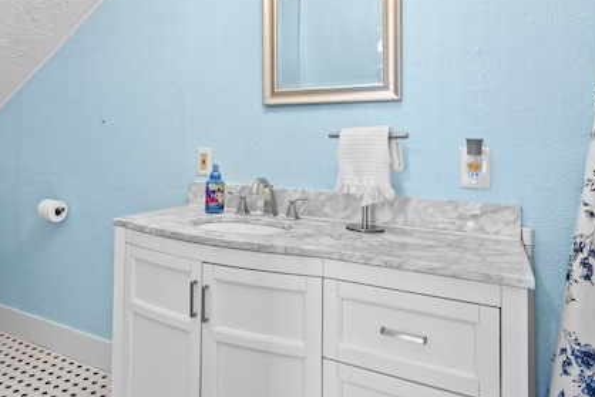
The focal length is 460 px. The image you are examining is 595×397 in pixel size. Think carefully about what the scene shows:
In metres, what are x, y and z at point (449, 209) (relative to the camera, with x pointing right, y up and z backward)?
(0.47, -0.03, -1.54)

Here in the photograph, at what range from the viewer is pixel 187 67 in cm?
192

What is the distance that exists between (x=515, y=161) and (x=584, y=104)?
228 millimetres

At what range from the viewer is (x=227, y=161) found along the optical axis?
6.18 ft

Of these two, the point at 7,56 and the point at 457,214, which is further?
the point at 7,56

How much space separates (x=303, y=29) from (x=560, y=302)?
1.19 metres

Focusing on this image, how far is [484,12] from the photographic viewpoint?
57.2 inches

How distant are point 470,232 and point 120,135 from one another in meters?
1.54

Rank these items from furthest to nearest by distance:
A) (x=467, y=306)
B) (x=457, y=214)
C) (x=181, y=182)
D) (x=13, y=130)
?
1. (x=13, y=130)
2. (x=181, y=182)
3. (x=457, y=214)
4. (x=467, y=306)

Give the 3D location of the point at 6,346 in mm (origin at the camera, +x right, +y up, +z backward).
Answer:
(-1559, -794, -2372)

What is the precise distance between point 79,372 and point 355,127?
1735 millimetres

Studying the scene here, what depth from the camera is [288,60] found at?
1.73m

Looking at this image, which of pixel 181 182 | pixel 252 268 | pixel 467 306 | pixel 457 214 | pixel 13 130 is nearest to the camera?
pixel 467 306

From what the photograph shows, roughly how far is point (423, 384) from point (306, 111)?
3.23 ft

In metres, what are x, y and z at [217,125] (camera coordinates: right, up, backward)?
(-0.34, 0.31, -1.89)

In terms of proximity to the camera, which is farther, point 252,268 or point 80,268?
point 80,268

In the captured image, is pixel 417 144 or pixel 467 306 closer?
pixel 467 306

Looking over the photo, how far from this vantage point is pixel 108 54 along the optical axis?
209 cm

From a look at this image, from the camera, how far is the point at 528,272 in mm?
1090

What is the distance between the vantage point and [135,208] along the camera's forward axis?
6.86ft

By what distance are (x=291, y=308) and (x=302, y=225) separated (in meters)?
0.42

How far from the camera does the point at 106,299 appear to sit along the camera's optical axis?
86.2 inches

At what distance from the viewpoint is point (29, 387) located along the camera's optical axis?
2.01m
